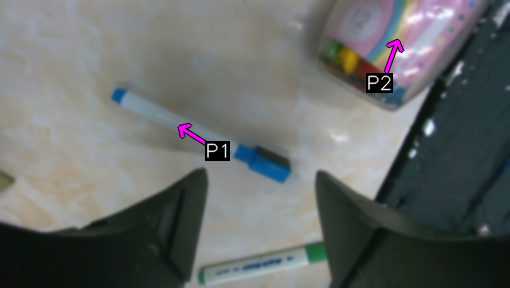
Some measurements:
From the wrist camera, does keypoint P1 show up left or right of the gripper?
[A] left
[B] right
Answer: A
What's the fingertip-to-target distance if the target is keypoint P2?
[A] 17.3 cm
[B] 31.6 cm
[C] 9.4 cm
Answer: C
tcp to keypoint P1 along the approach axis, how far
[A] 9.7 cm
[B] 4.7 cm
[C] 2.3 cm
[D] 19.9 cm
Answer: C
